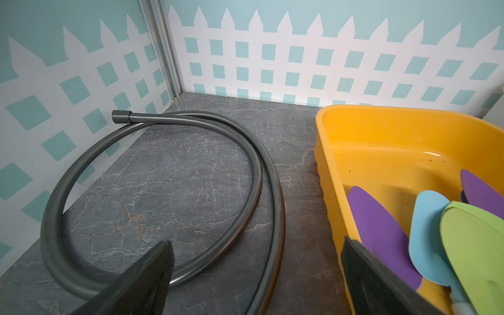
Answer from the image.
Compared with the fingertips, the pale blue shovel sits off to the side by 0.171 meters to the right.
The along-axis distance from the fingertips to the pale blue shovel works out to 0.050 meters.
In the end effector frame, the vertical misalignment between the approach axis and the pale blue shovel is 0.074 meters down.
